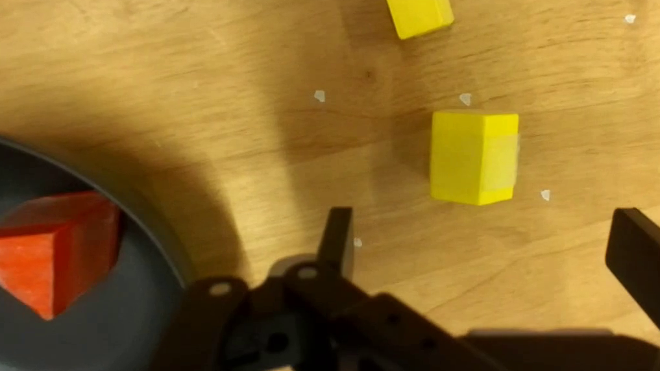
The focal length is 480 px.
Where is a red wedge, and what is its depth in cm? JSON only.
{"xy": [48, 244], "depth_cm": 17.7}
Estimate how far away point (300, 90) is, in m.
0.228
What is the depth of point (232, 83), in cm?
22.2
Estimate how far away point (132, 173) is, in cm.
22.4
